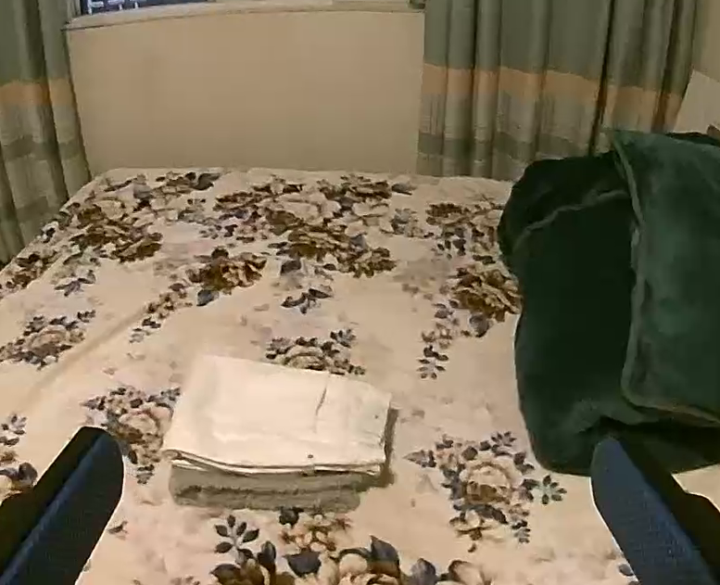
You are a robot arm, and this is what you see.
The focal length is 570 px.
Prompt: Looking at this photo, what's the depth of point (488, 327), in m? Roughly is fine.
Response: Roughly 1.12 meters.

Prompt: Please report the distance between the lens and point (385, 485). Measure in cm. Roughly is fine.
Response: It's roughly 83 centimeters from the lens.

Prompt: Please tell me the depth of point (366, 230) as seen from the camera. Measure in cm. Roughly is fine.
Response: Looks like 142 centimeters.

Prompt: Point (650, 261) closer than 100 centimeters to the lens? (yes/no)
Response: Yes.

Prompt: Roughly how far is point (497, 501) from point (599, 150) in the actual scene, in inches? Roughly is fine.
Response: Roughly 54 inches.

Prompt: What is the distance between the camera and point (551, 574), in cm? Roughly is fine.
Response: Looks like 68 centimeters.

